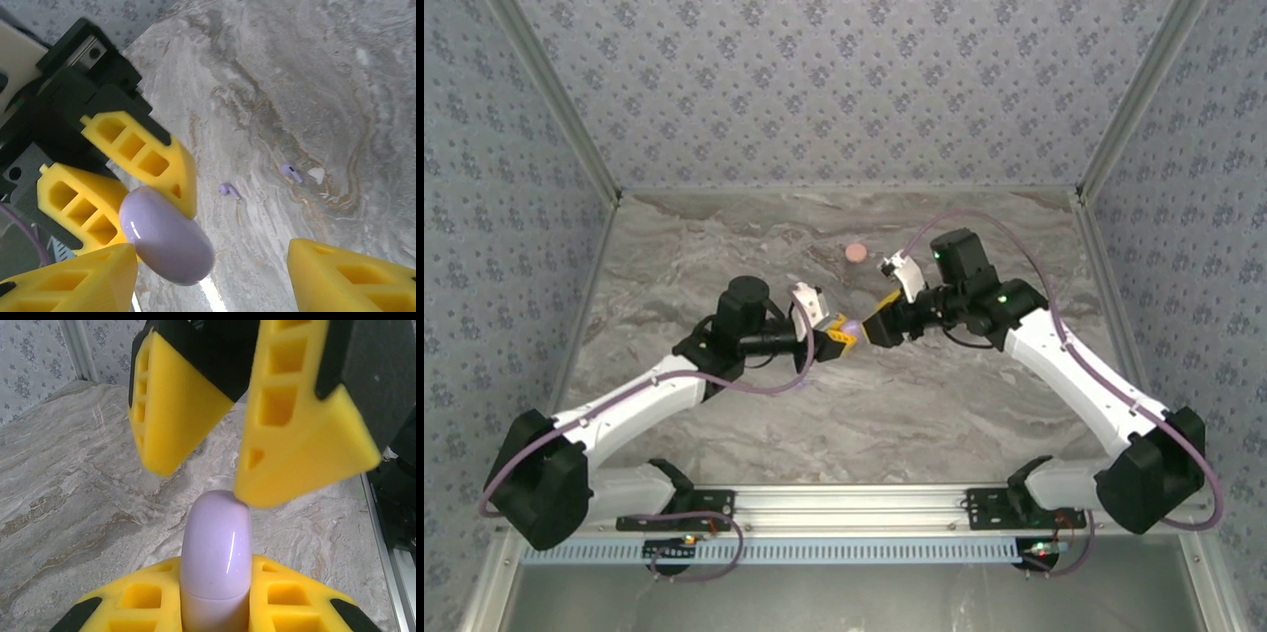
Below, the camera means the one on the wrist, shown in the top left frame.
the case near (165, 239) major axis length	5 centimetres.
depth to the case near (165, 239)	10 centimetres.
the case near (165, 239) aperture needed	2 centimetres.
